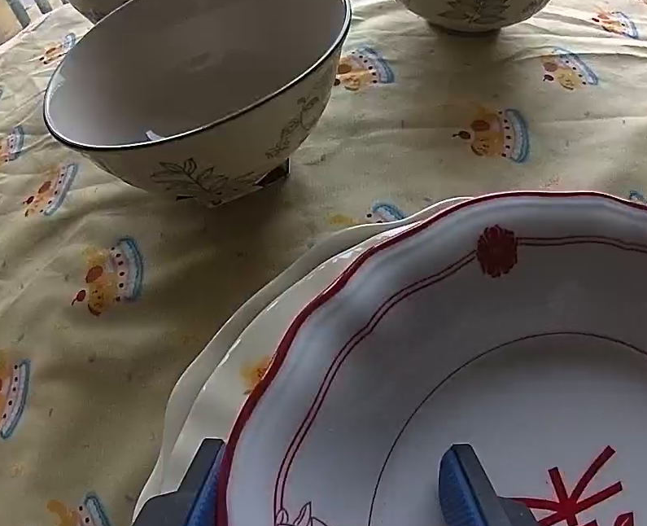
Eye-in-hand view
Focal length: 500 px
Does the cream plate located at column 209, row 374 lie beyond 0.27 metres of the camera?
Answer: no
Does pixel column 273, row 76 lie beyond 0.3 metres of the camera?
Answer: no
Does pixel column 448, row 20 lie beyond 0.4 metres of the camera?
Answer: no
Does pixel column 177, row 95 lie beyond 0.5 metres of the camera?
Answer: no
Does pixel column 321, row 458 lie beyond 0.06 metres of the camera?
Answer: yes
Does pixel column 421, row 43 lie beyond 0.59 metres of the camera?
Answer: no
